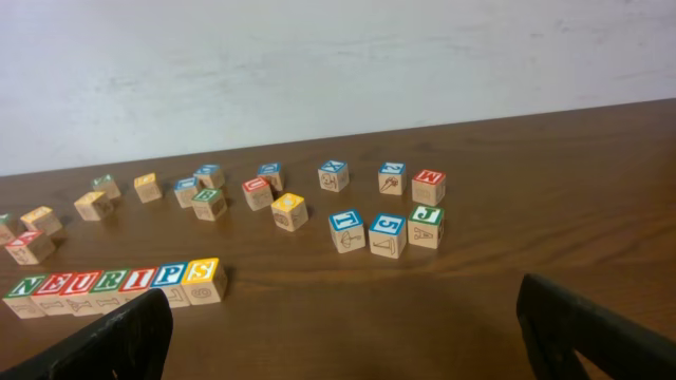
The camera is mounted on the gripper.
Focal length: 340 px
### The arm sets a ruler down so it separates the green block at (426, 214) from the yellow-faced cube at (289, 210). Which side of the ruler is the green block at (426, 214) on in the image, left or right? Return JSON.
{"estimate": "right"}

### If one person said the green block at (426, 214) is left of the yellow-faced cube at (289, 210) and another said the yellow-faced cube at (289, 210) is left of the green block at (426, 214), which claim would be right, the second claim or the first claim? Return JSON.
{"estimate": "the second claim"}

